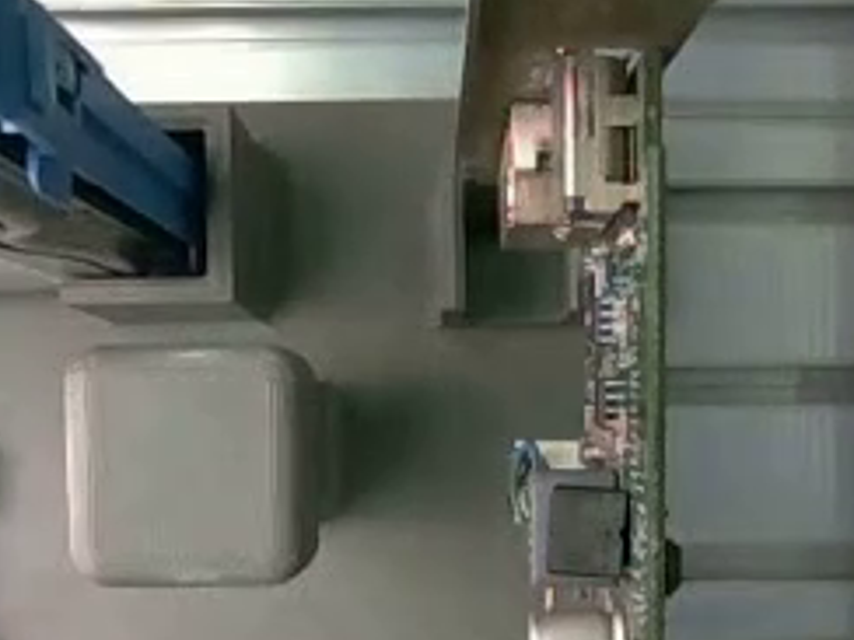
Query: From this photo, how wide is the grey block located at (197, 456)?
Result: About 3 centimeters
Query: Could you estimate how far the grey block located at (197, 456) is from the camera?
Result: About 16 centimeters
